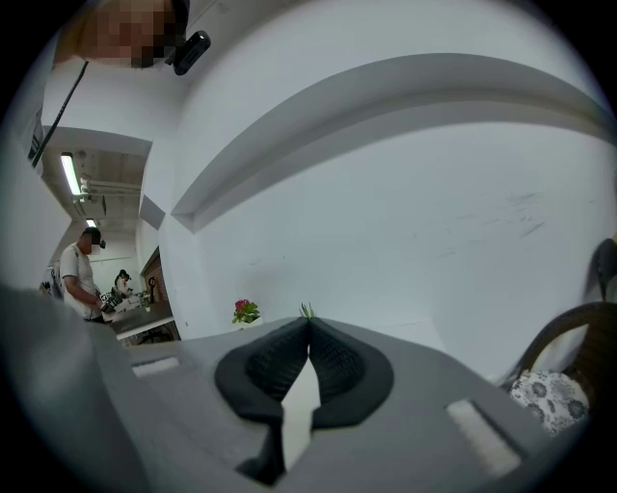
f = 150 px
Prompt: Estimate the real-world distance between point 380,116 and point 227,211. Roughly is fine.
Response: The estimated distance from point 227,211 to point 380,116 is 30 inches.

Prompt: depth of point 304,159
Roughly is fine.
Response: Point 304,159 sits 19 inches from the camera.

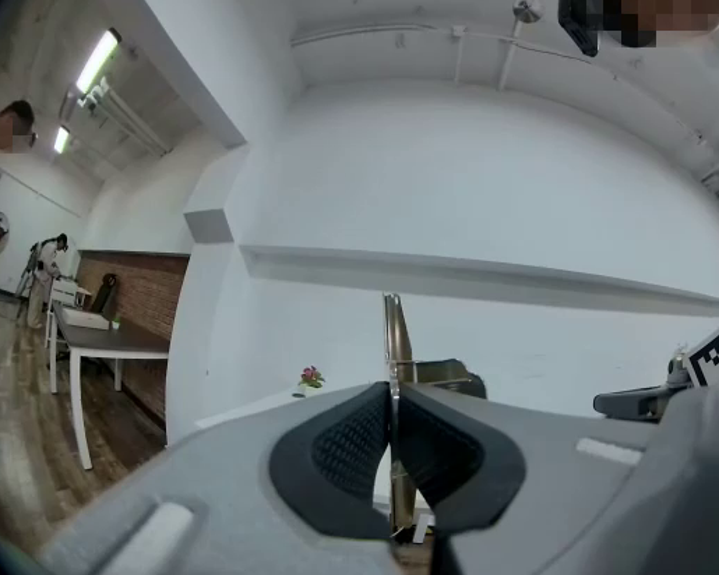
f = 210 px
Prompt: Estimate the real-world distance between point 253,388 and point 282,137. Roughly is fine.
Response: The estimated distance from point 282,137 to point 253,388 is 67 inches.

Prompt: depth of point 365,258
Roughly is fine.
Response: Point 365,258 sits 43 inches from the camera.

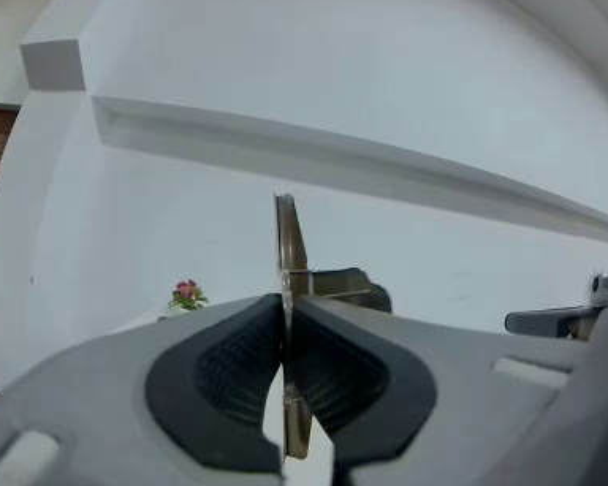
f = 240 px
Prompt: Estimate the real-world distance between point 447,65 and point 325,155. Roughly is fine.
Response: The estimated distance from point 325,155 to point 447,65 is 29 inches.

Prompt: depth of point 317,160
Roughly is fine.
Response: Point 317,160 sits 35 inches from the camera.

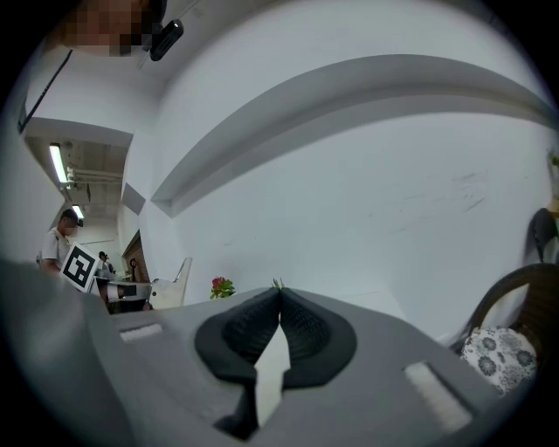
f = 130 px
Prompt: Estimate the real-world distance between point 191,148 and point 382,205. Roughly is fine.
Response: The estimated distance from point 382,205 to point 191,148 is 30 inches.

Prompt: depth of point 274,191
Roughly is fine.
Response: Point 274,191 sits 20 inches from the camera.

